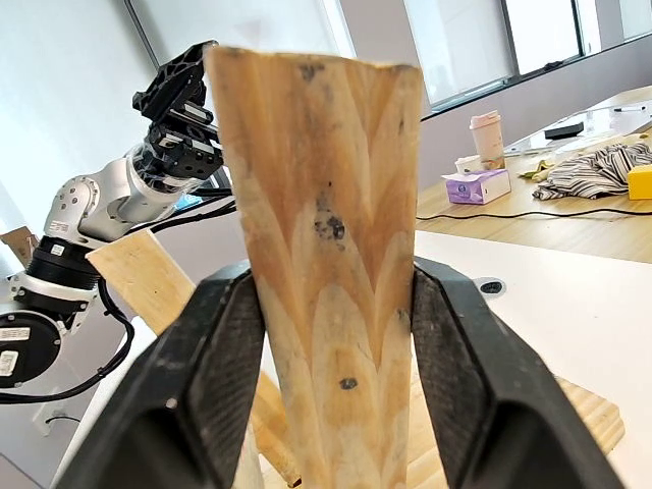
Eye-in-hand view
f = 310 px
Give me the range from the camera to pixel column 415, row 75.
It's roughly 2.7 inches from the lens.

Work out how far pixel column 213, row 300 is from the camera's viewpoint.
Close to 2.7 inches.

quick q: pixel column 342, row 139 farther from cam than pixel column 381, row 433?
nope

